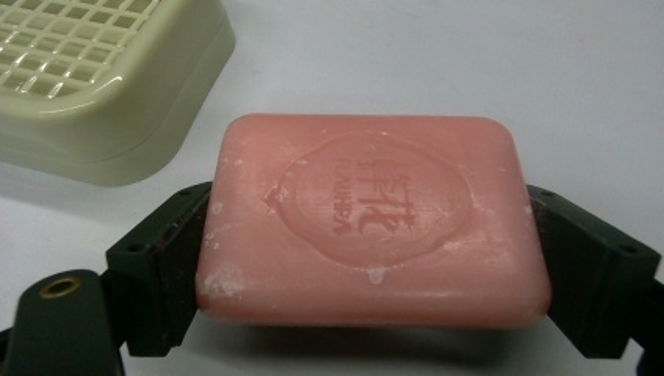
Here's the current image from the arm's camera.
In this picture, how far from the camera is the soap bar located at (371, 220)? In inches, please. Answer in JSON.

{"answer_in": 2.7}

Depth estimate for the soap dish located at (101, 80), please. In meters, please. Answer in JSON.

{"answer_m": 0.089}

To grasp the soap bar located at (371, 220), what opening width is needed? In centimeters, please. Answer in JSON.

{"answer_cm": 4.6}

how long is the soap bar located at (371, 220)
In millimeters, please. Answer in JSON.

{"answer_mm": 68}

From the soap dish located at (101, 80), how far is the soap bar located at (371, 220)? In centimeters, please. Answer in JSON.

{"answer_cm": 8.0}

